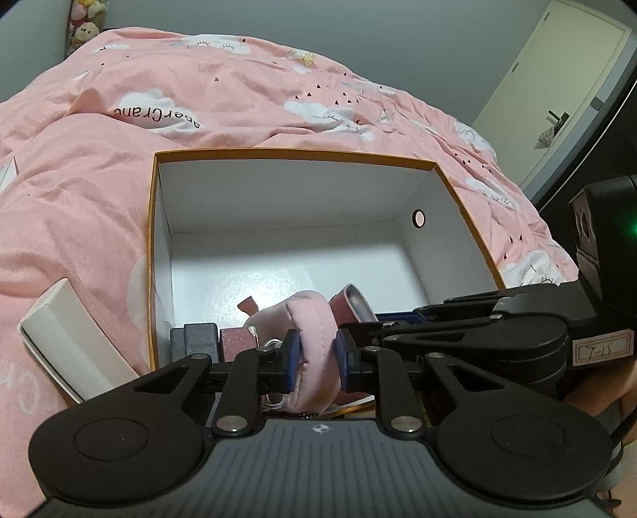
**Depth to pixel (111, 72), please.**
307 mm.

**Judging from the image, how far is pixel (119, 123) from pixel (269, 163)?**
261 mm.

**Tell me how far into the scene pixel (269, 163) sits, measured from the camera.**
246 mm.

